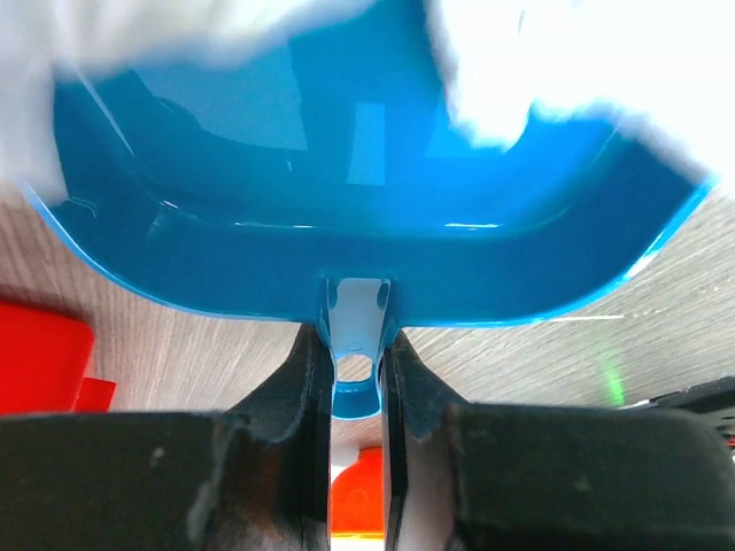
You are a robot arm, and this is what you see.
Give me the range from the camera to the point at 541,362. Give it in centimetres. around 19.1 cm
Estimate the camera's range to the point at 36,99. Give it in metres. around 0.080 m
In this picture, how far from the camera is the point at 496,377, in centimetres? around 20.7 cm
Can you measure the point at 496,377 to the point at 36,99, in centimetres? around 19.1 cm
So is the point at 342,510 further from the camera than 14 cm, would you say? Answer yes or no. yes
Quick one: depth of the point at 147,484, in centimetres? around 3.1 cm
